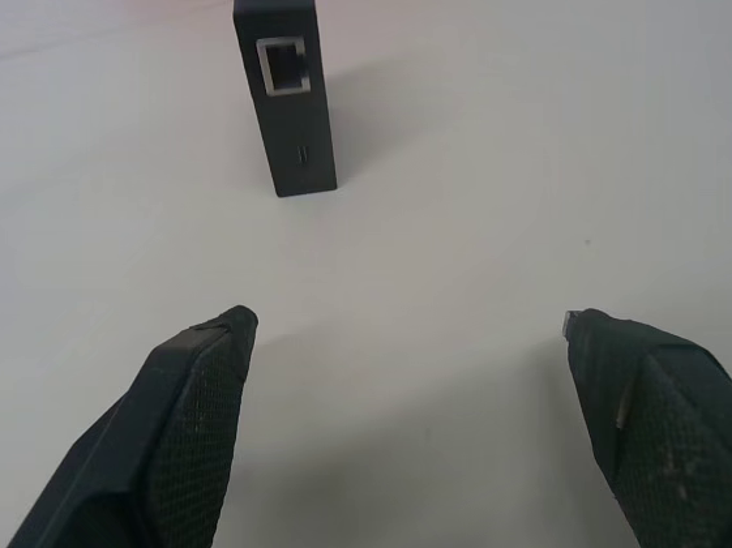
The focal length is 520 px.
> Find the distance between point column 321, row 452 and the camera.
0.109 metres
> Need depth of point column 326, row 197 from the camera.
0.166 metres
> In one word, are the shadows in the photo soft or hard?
Soft
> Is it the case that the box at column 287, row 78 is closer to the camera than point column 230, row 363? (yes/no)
No
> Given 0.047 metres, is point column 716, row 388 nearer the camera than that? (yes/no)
No
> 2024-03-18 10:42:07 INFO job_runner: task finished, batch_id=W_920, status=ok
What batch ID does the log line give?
The batch ID in the log line is W_920.
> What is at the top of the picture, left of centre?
A dark rectangular block with a silver-framed opening
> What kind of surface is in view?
A plain, pale, smooth surface
